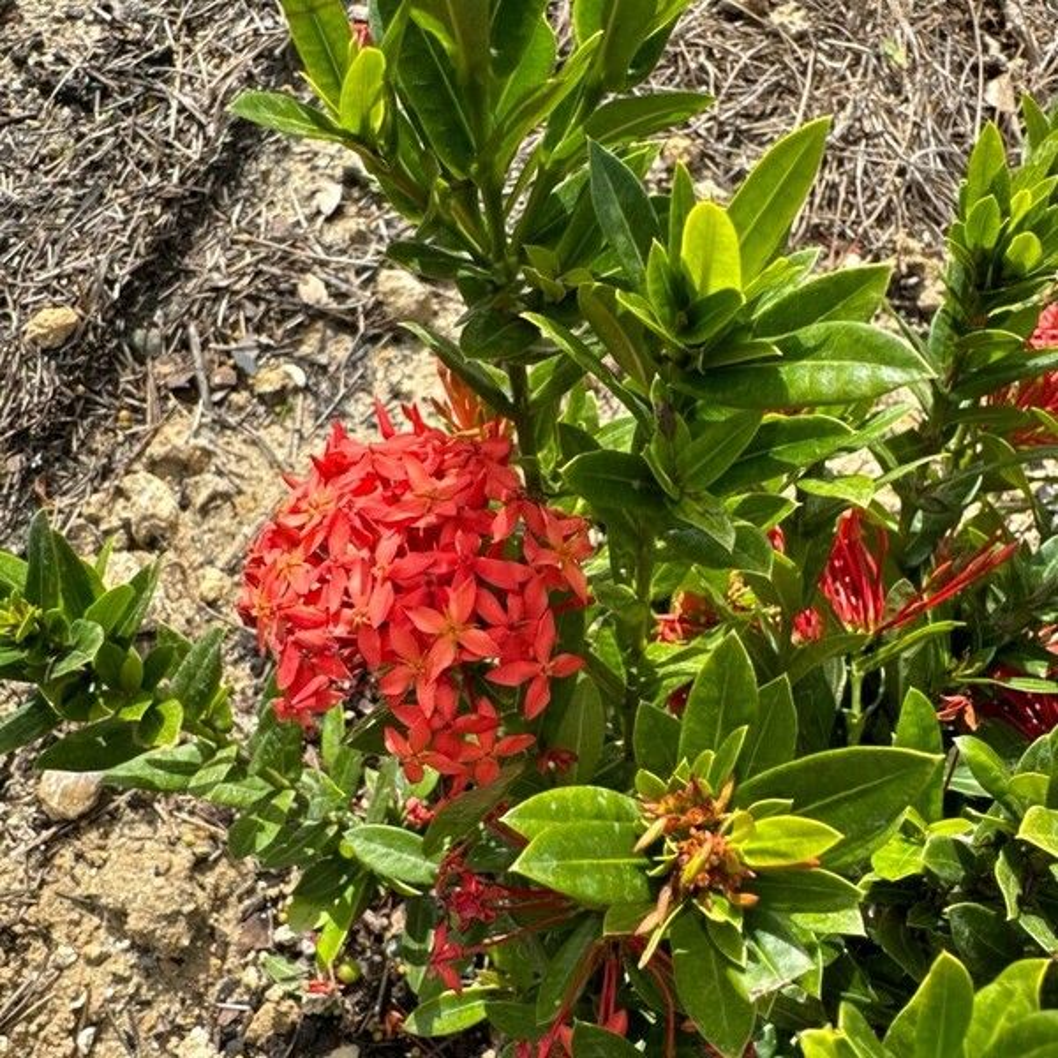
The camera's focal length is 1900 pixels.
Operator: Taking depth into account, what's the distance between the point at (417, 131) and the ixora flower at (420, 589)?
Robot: A string stretched from the point at (417, 131) to the ixora flower at (420, 589) would measure 12.2 centimetres.
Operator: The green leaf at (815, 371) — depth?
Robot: The estimated depth of the green leaf at (815, 371) from the camera is 46.1 centimetres.
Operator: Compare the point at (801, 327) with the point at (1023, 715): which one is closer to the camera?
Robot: The point at (801, 327) and the point at (1023, 715) differ in depth, and the closer of them is the point at (801, 327).
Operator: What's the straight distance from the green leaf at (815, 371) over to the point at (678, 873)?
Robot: A string stretched from the green leaf at (815, 371) to the point at (678, 873) would measure 13.1 centimetres.
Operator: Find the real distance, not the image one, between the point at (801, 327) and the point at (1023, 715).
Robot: A string stretched from the point at (801, 327) to the point at (1023, 715) would measure 26.0 centimetres.
